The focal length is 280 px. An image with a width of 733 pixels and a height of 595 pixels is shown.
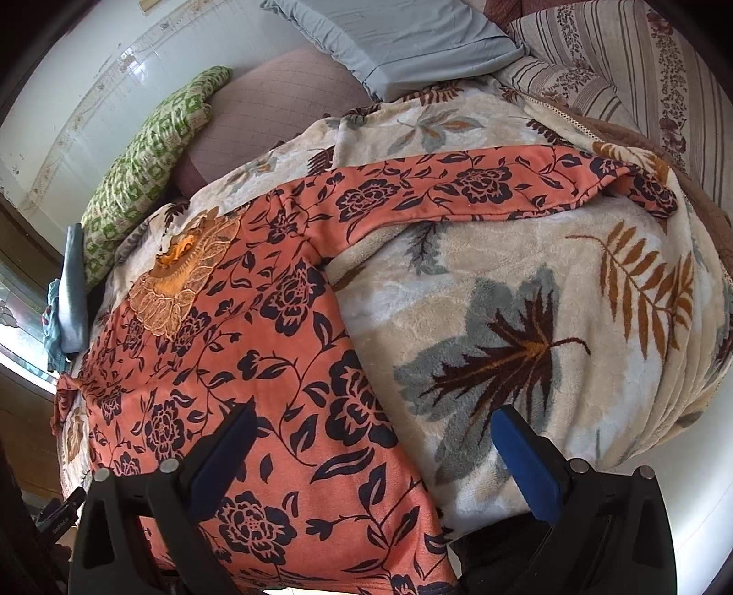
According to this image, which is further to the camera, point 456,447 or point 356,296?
point 356,296

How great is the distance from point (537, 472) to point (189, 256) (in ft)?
1.562

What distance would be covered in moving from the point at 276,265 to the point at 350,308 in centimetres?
11.7

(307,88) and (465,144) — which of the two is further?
(307,88)

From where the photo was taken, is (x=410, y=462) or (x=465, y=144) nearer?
(x=410, y=462)

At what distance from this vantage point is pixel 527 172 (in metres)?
0.247

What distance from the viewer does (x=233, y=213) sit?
389 millimetres

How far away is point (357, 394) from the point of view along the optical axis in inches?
7.25

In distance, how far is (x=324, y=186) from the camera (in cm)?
34.6

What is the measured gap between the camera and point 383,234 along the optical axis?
25.6cm

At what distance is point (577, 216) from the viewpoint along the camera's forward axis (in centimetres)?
20.6

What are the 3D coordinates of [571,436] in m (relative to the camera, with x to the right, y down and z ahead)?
(0.132, 0.076, 0.141)

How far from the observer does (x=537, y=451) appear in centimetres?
7.2

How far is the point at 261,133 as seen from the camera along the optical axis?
501 mm

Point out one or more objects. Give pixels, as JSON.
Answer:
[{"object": "grey pillow", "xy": [393, 41]}, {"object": "striped quilt", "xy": [642, 68]}]

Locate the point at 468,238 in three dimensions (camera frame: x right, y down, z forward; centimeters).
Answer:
(9.0, -7.7, 24.2)

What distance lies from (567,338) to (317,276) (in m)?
0.205

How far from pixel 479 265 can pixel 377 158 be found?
25.3 cm
